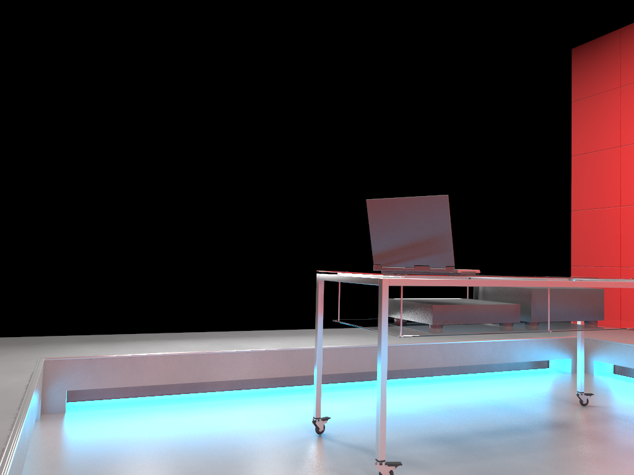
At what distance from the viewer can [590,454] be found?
2.15 metres

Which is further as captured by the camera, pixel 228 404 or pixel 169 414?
pixel 228 404

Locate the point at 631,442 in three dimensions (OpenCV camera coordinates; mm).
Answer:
(1323, 863, 2308)

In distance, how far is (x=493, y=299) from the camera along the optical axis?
250cm

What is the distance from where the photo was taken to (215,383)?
302 cm

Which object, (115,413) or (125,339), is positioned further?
(125,339)

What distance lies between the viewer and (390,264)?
7.05 feet

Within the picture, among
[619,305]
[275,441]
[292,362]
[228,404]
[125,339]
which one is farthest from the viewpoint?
[619,305]

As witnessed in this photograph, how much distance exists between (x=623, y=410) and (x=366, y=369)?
1348mm

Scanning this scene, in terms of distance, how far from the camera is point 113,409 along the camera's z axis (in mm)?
2620

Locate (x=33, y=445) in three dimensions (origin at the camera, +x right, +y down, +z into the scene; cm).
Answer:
(-108, 79, 209)

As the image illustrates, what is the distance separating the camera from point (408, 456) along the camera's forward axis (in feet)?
6.81

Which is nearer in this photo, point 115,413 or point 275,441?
point 275,441

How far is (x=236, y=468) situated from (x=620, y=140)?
4.17 metres

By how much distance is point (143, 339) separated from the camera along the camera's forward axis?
10.5 feet

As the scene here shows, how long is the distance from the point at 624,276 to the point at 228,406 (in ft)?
11.3

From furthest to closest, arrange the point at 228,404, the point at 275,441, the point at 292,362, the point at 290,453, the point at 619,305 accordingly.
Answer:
the point at 619,305 → the point at 292,362 → the point at 228,404 → the point at 275,441 → the point at 290,453

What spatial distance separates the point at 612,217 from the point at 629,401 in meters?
2.02

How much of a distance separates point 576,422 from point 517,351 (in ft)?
3.47

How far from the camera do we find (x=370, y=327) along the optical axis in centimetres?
210

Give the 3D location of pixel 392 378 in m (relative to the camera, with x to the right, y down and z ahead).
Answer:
(0.48, 0.90, 3.48)

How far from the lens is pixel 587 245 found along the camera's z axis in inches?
189

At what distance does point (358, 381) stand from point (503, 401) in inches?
33.5
